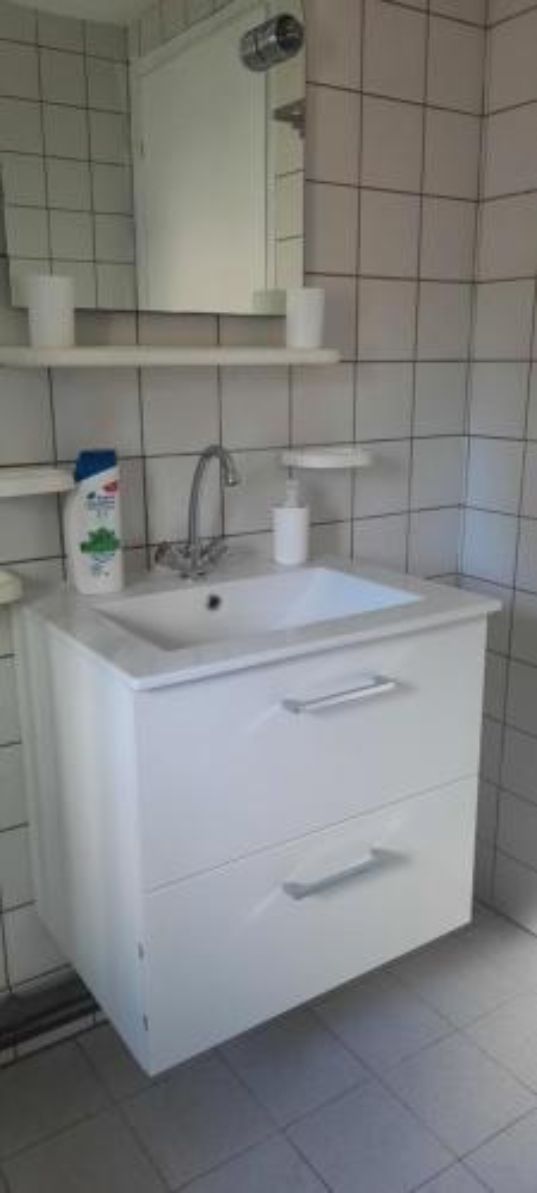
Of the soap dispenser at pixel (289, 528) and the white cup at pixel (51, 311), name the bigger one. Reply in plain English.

The soap dispenser comes out bigger.

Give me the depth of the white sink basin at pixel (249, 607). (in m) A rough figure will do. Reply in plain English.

Approximately 2.2 m.

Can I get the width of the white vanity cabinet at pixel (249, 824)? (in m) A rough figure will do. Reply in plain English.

Approximately 0.5 m.

